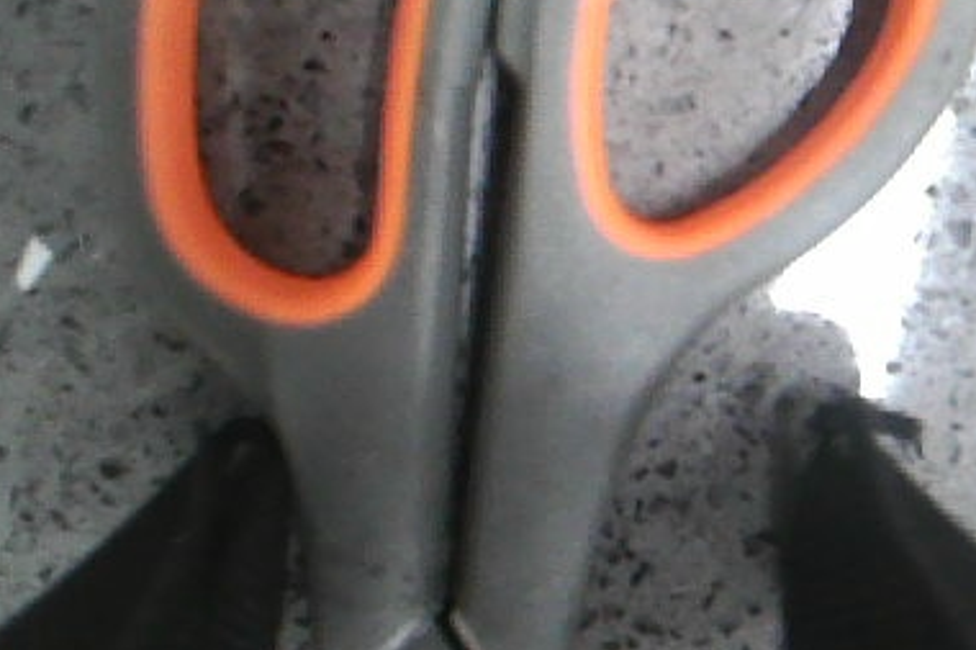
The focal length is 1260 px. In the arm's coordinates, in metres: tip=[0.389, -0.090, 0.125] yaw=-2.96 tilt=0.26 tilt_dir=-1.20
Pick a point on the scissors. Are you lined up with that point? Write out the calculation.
Scissors: at (473, 371)
Going straight down, the gripper lands at: (544, 518)
Offset right in the image ~ -0.008 m
Offset up in the image ~ 0.013 m
Image right, in the arm's axes = (cos(yaw), sin(yaw)) = (cos(-2.96), sin(-2.96)) = (-0.984, -0.181)
Image up, in the arm's axes = (-sin(yaw), cos(yaw)) = (0.181, -0.984)
Move = offset right * image right + offset up * image up = -0.008 * (-0.984, -0.181) + 0.013 * (0.181, -0.984) = (0.010, -0.011) m
New position = tip + move = (0.389, -0.090) + (0.010, -0.011) = (0.399, -0.101) m
Distance to move = sqrt(0.010**2 + (-0.011)**2) = 0.015 m
Lined up (within 0.02 m)? 0.015 < 0.02, so yes
